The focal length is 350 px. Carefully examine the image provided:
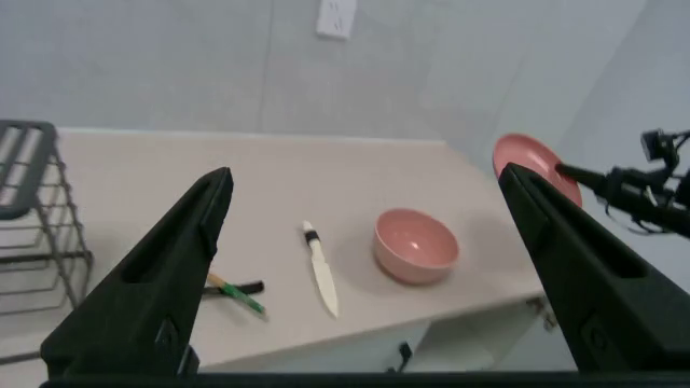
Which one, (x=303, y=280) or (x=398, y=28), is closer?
(x=303, y=280)

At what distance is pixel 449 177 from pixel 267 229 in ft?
1.931

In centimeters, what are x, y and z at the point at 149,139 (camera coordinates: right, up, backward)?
(-43.1, 13.4, -77.2)

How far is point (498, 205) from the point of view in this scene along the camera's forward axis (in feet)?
2.992

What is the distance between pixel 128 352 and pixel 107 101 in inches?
32.99

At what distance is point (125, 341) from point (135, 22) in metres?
0.788

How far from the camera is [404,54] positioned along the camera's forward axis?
93.7cm

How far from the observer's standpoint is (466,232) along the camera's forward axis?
75.6 centimetres

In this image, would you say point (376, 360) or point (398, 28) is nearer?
point (376, 360)

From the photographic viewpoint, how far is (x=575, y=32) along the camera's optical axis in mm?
1140

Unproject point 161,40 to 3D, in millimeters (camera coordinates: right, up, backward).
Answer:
(-367, 321, -697)

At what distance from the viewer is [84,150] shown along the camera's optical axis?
676mm

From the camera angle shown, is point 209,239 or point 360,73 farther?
point 360,73

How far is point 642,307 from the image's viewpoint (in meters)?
0.069

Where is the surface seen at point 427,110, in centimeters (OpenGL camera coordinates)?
(25.9, 27.7, -108.4)

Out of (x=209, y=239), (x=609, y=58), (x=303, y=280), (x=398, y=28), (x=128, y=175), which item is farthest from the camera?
(x=609, y=58)

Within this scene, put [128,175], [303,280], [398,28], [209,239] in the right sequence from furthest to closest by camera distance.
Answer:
[398,28], [128,175], [303,280], [209,239]

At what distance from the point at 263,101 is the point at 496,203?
65.2 centimetres

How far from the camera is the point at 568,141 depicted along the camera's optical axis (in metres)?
1.323

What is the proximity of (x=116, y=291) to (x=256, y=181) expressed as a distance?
0.667m

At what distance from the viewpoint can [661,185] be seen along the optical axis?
20.55 inches

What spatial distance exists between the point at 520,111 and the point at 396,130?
20.56 inches

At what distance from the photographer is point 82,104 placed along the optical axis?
71.2 centimetres
